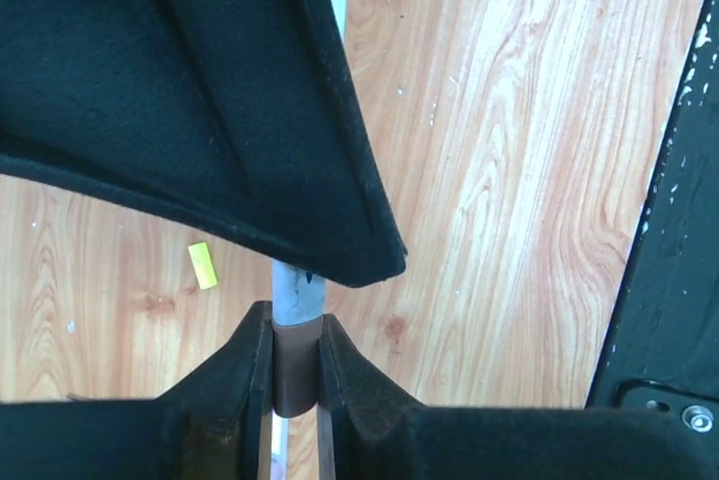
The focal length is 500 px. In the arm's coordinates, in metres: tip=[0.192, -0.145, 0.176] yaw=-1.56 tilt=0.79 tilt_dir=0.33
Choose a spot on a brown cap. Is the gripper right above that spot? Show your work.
Brown cap: at (295, 337)
Where the gripper would land: (381, 253)
Error right in the image ~ 0.011 m, after correcting for the viewing angle (in raw pixels, the point is left of the landing spot)
Error up in the image ~ 0.004 m
Image right, in the arm's axes = (cos(yaw), sin(yaw)) = (cos(-1.56), sin(-1.56)) = (0.011, -1.000)
Image up, in the arm's axes = (-sin(yaw), cos(yaw)) = (1.000, 0.011)
Move = error right * image right + error up * image up = 0.011 * (0.011, -1.000) + 0.004 * (1.000, 0.011) = (0.004, -0.011) m
Goal = tip + move = (0.192, -0.145) + (0.004, -0.011) = (0.196, -0.156) m
Distance to move = sqrt(0.004**2 + (-0.011)**2) = 0.012 m
Lined up (within 0.02 m)? 0.012 < 0.02, so yes
